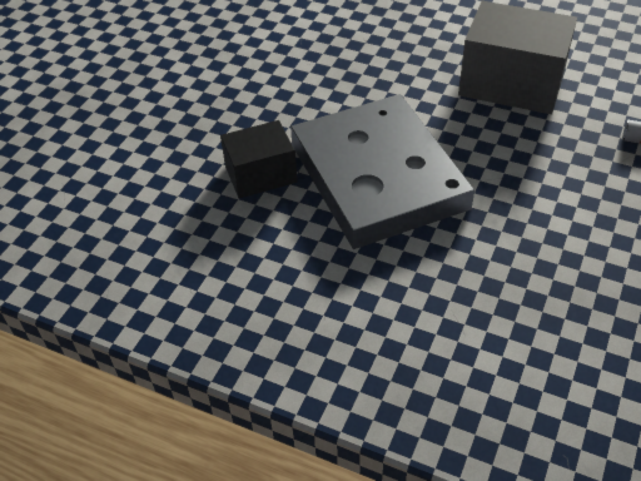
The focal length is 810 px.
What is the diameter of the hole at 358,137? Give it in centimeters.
1.4 centimetres
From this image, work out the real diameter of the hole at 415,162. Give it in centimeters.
1.3 centimetres
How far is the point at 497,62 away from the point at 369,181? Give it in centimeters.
13.3 centimetres
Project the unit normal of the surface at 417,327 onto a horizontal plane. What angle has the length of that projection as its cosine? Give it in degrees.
90 deg
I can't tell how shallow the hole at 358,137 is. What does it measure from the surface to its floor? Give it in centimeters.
0.3 centimetres
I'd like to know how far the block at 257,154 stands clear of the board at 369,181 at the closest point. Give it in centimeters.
0.9 centimetres
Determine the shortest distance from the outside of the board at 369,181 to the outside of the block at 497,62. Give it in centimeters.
4.8 centimetres
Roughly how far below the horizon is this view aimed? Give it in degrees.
49 deg
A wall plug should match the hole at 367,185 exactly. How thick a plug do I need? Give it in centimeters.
2.0 centimetres
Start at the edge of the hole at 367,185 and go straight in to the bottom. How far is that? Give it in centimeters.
0.3 centimetres
